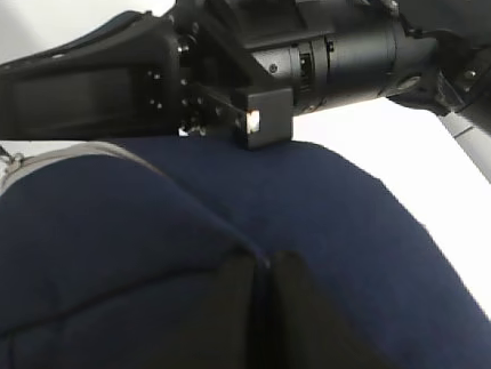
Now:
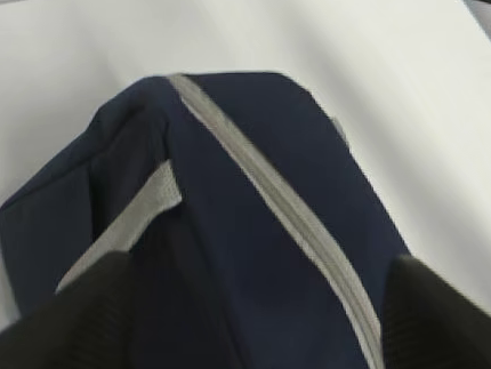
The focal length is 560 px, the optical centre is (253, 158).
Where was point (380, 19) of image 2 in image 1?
hidden
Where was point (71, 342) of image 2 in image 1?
on the gripper
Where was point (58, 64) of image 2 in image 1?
out of view
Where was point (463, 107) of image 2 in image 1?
[378, 138]
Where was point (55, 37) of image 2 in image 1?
out of view
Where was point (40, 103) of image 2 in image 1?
out of view
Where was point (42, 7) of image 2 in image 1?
out of view
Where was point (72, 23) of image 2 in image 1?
out of view
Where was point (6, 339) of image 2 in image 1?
on the gripper
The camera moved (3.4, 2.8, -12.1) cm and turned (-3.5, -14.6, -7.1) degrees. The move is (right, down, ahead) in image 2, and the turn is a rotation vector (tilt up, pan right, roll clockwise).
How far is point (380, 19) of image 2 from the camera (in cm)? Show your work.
Match in image 1: hidden, so can't triangulate
Depth ≈ 65.0 cm
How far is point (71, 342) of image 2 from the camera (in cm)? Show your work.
Match in image 1: it moves with the camera, so can't triangulate
Depth ≈ 8.3 cm
